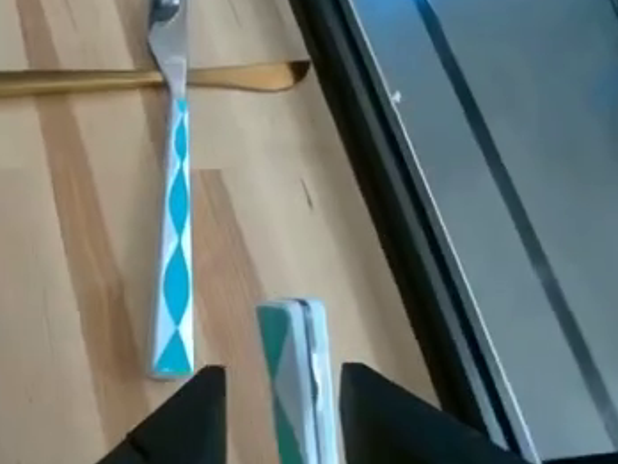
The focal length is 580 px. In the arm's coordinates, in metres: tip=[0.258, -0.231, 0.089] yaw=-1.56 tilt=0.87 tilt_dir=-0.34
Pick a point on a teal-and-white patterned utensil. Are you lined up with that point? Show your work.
Teal-and-white patterned utensil: pixel (295, 413)
Going straight down, the gripper lands at: (289, 388)
Gap right in the picture ≈ 0.001 m
Gap up in the picture ≈ -0.004 m
Picture right, in the arm's axes = (cos(yaw), sin(yaw)) = (cos(-1.56), sin(-1.56)) = (0.011, -1.000)
Picture up, in the arm's axes = (-sin(yaw), cos(yaw)) = (1.000, 0.011)
Move = gap right · picture right + gap up · picture up = 0.001 · (0.011, -1.000) + (-0.004) · (1.000, 0.011) = (-0.004, -0.001) m
Goal = tip + move = (0.258, -0.231) + (-0.004, -0.001) = (0.254, -0.232) m
Distance to move = √((-0.004)² + (-0.001)²) = 0.004 m
Lined up (within 0.02 m)? 0.004 < 0.02, so yes
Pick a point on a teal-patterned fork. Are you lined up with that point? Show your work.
Teal-patterned fork: pixel (171, 237)
Going straight down, the gripper lands at: (289, 388)
Gap right in the picture ≈ 0.000 m
Gap up in the picture ≈ 0.082 m
Picture right, in the arm's axes = (cos(yaw), sin(yaw)) = (cos(-1.56), sin(-1.56)) = (0.011, -1.000)
Picture up, in the arm's axes = (-sin(yaw), cos(yaw)) = (1.000, 0.011)
Move = gap right · picture right + gap up · picture up = 0.000 · (0.011, -1.000) + 0.082 · (1.000, 0.011) = (0.082, 0.001) m
Goal = tip + move = (0.258, -0.231) + (0.082, 0.001) = (0.340, -0.230) m
Distance to move = √(0.082² + 0.001²) = 0.082 m
Lined up (within 0.02 m)? 0.082 ≥ 0.02, so no
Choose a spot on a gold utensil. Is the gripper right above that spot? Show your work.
Gold utensil: pixel (47, 82)
Going straight down, the gripper lands at: (289, 388)
Gap right in the picture ≈ -0.054 m
Gap up in the picture ≈ 0.142 m
Picture right, in the arm's axes = (cos(yaw), sin(yaw)) = (cos(-1.56), sin(-1.56)) = (0.011, -1.000)
Picture up, in the arm's axes = (-sin(yaw), cos(yaw)) = (1.000, 0.011)
Move = gap right · picture right + gap up · picture up = -0.054 · (0.011, -1.000) + 0.142 · (1.000, 0.011) = (0.141, 0.056) m
Goal = tip + move = (0.258, -0.231) + (0.141, 0.056) = (0.399, -0.175) m
Distance to move = √(0.141² + 0.056²) = 0.152 m
Lined up (within 0.02 m)? 0.152 ≥ 0.02, so no
